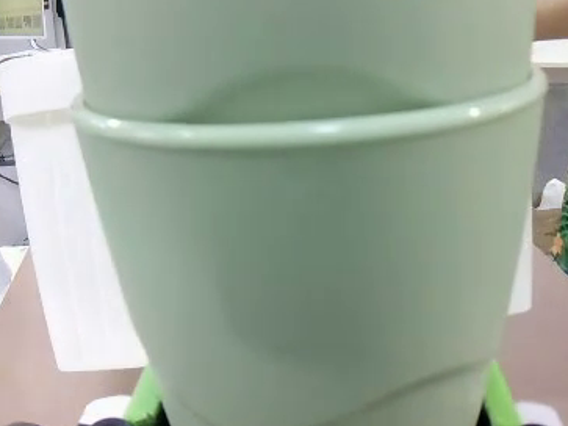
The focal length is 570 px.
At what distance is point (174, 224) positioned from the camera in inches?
2.61

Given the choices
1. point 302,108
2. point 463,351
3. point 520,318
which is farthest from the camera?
point 520,318

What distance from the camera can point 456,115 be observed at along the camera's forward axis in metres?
0.06

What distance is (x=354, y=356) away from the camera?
0.07 m

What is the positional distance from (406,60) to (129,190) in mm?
36

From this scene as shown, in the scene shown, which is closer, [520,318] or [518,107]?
[518,107]

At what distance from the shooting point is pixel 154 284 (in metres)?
0.07

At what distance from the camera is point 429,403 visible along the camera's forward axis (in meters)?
0.08

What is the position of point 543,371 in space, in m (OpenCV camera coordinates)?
(0.217, 0.136, 0.423)

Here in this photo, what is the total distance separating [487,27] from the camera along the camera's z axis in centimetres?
5.9

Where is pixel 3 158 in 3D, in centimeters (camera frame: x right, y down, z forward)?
(-128.5, -23.5, 233.3)

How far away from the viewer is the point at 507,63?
63 mm

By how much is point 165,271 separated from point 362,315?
2.6 centimetres

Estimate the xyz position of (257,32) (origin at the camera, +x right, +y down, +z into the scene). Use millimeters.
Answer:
(-3, -18, 55)

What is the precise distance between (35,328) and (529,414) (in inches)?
20.22

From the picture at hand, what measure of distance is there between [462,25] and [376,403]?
0.172 feet

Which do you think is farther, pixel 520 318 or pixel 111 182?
pixel 520 318

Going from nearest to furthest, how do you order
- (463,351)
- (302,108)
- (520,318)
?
(302,108) < (463,351) < (520,318)

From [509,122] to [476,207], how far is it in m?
0.01

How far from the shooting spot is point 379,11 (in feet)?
0.18

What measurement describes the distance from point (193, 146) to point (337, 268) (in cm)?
2.2

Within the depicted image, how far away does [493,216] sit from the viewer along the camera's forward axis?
70mm
